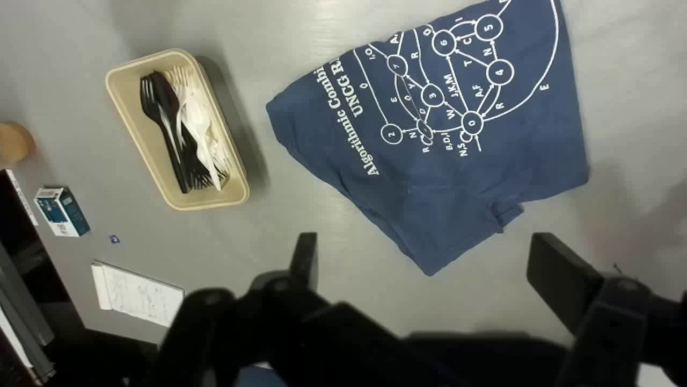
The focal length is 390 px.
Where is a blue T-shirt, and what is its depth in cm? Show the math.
Position in the image: (430, 122)
Endpoints: (341, 191), (570, 53)
Size in pixels = √((570 − 341)² + (191 − 53)²) = 267 px
Physical size ≈ 31.0 cm
Depth = focal length × physical size / size in pixels = 390 × 31.0 / 267 = 45.3 cm
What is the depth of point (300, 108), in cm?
50.6
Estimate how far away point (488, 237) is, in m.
0.548
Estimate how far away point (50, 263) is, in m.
0.917
